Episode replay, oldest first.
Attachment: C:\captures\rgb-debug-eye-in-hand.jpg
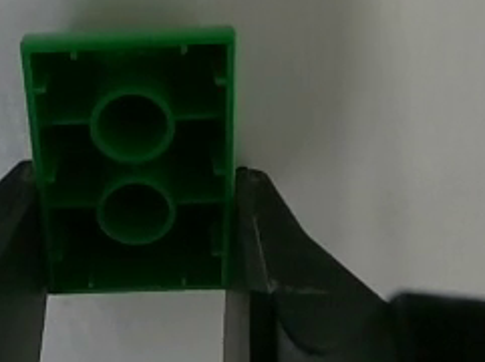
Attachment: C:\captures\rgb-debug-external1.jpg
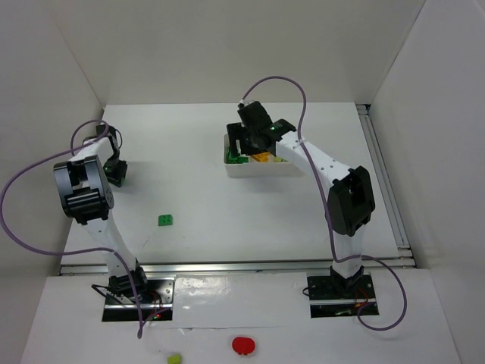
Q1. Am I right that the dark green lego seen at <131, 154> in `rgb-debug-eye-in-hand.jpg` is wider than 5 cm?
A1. No

